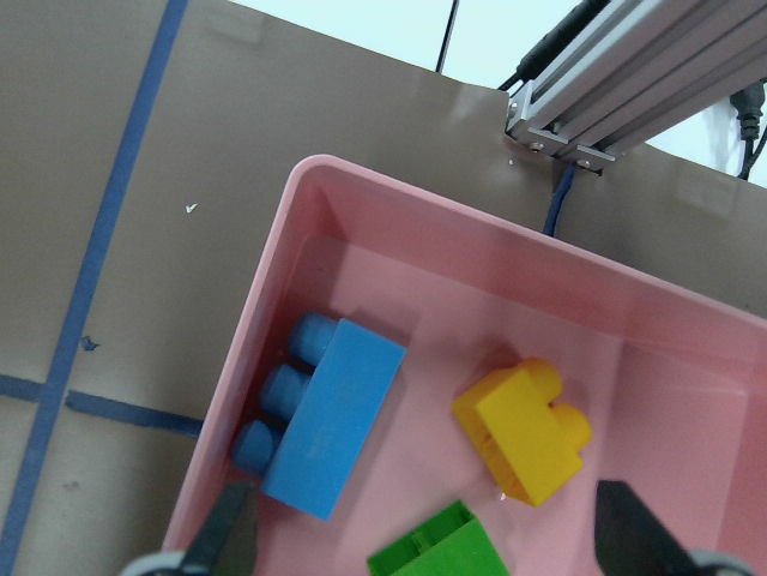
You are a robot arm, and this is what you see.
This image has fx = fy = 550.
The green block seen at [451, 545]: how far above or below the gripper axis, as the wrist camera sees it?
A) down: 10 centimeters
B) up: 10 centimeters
A

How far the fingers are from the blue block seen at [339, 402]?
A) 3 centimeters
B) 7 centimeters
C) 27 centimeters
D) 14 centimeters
D

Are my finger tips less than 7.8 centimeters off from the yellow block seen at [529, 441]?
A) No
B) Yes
A

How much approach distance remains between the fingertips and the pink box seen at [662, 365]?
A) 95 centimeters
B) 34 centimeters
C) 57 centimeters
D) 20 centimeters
D

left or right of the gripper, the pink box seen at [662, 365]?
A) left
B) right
B

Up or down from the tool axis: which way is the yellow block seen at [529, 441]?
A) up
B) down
B

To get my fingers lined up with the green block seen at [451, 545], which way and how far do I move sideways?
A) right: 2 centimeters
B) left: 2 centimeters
A

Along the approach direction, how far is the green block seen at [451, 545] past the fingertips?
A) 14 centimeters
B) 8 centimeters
A

